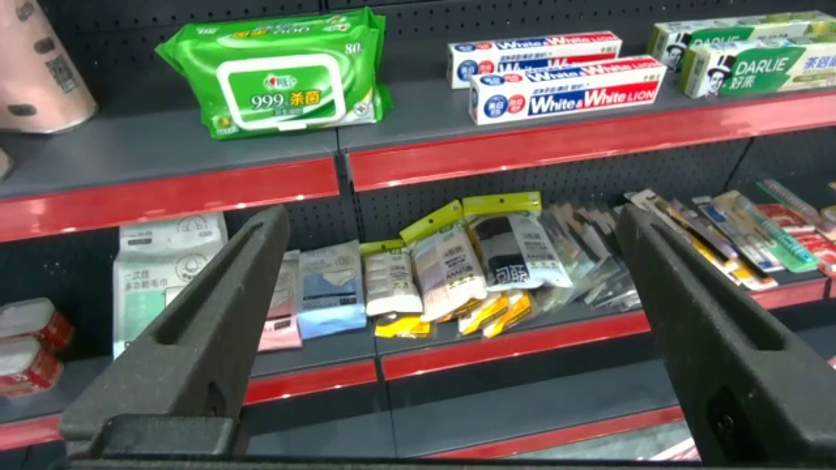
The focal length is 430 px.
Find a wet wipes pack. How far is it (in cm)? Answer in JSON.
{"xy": [332, 304], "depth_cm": 74.2}
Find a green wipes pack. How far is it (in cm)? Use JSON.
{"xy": [280, 73], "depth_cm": 41.2}
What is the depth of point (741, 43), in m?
0.464
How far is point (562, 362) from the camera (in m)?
1.070
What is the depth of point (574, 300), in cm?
75.4
